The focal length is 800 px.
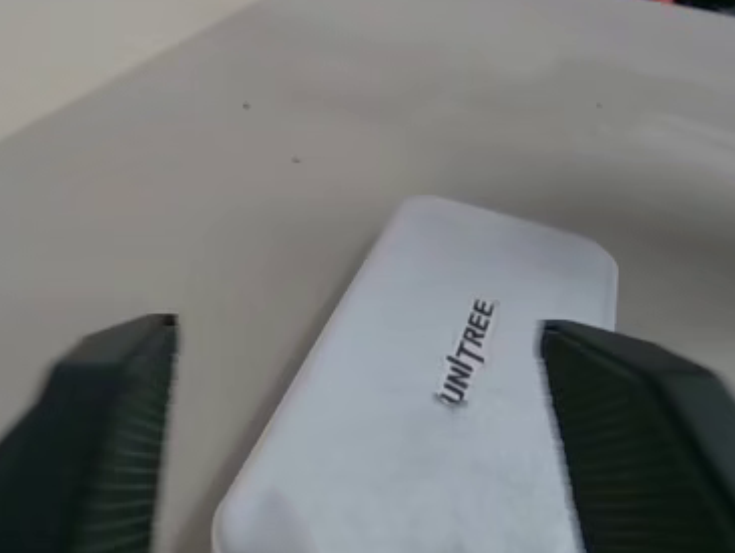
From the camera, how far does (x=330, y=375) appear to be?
0.214 metres

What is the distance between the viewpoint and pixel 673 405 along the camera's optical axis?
0.074m

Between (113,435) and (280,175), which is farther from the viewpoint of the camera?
(280,175)

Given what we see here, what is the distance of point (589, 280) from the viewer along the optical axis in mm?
277

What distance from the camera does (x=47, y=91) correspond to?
429 mm

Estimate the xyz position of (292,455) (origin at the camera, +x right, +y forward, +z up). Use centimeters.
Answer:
(-1.8, 18.7, -4.2)

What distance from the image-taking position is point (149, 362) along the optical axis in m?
0.085

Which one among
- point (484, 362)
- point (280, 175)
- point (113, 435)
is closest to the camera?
point (113, 435)

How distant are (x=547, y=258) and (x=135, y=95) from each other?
0.862 feet

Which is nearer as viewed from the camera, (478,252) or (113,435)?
(113,435)

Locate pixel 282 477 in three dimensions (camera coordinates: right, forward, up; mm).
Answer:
(-20, 180, -46)

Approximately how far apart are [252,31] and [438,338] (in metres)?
0.372

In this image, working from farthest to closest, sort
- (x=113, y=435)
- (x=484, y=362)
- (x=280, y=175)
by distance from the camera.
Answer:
(x=280, y=175) > (x=484, y=362) > (x=113, y=435)

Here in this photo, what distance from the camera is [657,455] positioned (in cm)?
7.4

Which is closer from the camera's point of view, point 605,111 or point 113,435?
point 113,435

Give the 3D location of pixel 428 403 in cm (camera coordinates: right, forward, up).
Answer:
(1.6, 21.0, -3.3)

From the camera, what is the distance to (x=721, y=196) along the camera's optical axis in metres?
0.420

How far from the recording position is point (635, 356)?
8.5cm

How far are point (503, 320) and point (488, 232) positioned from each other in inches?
2.09

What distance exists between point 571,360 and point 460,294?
0.526 ft

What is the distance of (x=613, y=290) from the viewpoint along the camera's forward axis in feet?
0.908

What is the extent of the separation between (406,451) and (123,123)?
280 millimetres

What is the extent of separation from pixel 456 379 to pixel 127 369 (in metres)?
0.152
